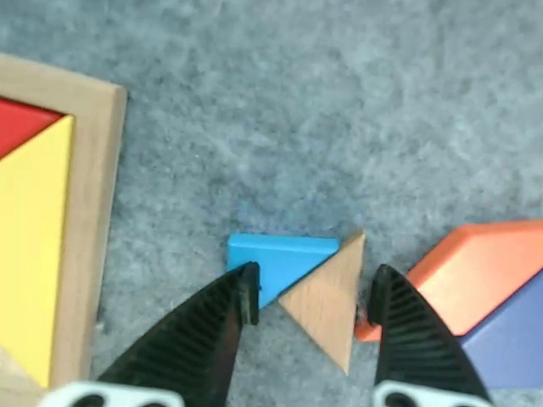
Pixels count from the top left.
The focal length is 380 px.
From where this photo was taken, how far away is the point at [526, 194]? About 4.6 in.
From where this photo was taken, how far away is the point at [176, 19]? About 4.1 in.
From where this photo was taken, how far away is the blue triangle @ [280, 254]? About 4.6 in.
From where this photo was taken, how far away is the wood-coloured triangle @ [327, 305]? About 4.7 in.
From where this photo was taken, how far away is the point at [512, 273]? About 4.5 in.
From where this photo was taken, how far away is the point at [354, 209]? About 4.7 in.
